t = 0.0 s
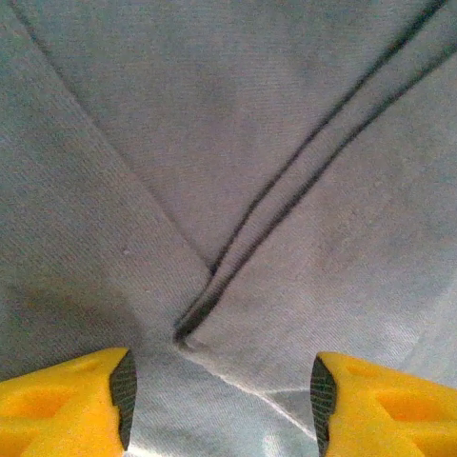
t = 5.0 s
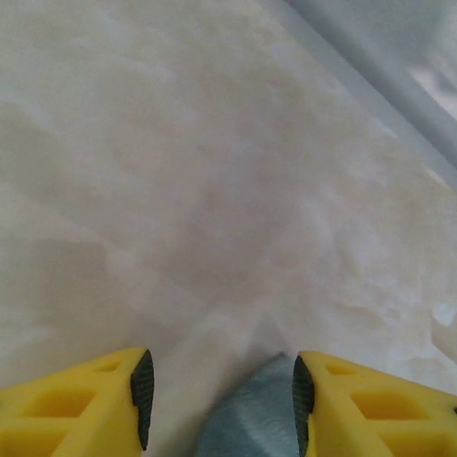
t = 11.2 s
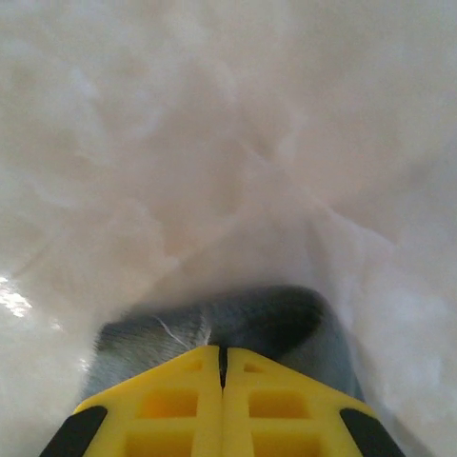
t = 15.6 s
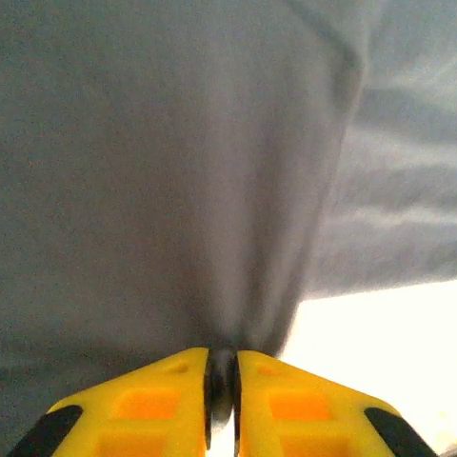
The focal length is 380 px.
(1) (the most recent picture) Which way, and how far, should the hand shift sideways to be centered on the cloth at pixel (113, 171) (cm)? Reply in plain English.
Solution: To line the gripper up with the cloth at pixel (113, 171), it needs to move 3 cm left.
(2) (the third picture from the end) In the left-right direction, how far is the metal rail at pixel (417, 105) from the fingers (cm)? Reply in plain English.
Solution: The left/right displacement of the metal rail at pixel (417, 105) relative to the tool tip is 8 cm right.
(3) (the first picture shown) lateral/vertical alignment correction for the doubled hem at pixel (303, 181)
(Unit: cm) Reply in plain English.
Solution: For a straight-on approach to the doubled hem at pixel (303, 181), shift the end effector 2 cm right and 4 cm up.
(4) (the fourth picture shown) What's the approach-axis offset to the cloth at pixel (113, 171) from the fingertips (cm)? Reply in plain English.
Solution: For the fingertips to be even with the cloth at pixel (113, 171), the arm must advance 3 cm.
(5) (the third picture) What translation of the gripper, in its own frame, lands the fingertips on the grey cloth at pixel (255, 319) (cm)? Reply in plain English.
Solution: I can touch the grey cloth at pixel (255, 319) with my fingertips by moving 1 cm right, 1 cm up and 1 cm forward.
